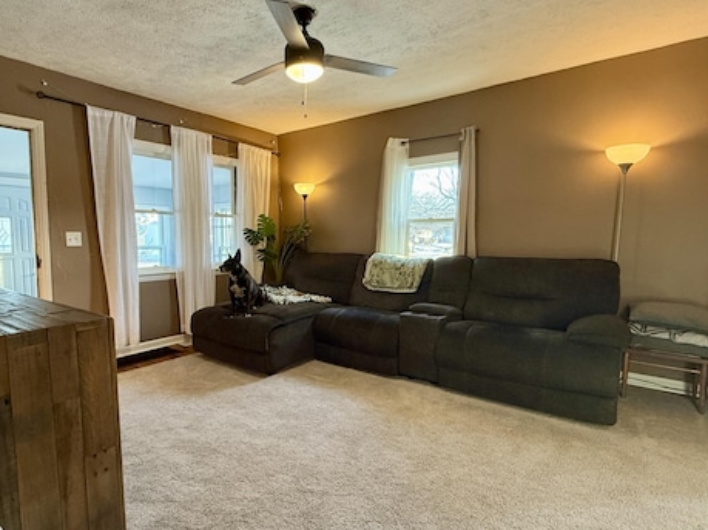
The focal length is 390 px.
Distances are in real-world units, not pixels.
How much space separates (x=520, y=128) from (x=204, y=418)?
11.9ft

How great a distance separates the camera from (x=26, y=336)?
85 centimetres

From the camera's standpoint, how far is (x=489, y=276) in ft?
11.9

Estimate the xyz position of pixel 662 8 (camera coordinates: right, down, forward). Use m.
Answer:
(1.85, -1.57, 2.67)

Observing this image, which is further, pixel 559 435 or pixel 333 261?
pixel 333 261

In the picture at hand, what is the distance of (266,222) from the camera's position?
15.8ft

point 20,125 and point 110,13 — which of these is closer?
point 110,13

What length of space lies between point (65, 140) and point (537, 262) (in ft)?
13.8

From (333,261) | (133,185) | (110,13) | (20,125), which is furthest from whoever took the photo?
(333,261)

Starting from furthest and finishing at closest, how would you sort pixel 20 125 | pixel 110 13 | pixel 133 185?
pixel 133 185 → pixel 20 125 → pixel 110 13

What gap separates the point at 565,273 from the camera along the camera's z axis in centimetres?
333

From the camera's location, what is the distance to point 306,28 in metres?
2.51

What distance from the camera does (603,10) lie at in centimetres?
264

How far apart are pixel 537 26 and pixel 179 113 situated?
11.0 ft

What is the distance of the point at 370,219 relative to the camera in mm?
4706

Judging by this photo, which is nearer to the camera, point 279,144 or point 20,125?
point 20,125

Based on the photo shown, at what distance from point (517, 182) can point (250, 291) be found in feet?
8.78

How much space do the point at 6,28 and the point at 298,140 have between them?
325cm

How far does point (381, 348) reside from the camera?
337 centimetres

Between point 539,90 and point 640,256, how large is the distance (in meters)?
1.64

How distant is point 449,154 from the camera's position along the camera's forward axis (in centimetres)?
420

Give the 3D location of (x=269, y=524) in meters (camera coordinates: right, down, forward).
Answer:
(-0.37, 1.09, 1.57)

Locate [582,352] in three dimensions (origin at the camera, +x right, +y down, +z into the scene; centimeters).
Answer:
(143, 56, 269)
